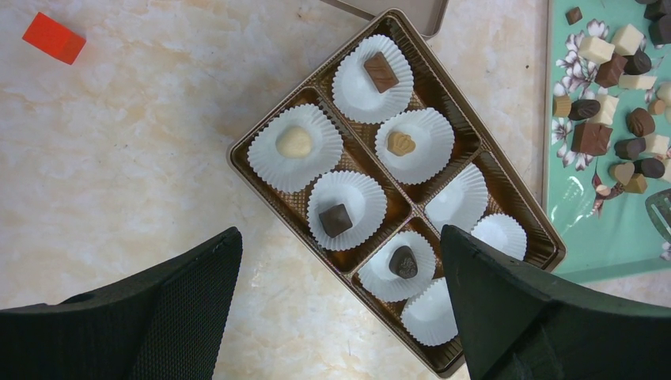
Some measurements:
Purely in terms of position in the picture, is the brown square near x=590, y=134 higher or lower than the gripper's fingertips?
Higher

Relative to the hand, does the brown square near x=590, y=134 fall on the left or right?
Right

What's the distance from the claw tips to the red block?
Around 291 mm

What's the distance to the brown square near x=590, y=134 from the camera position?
Around 405 mm

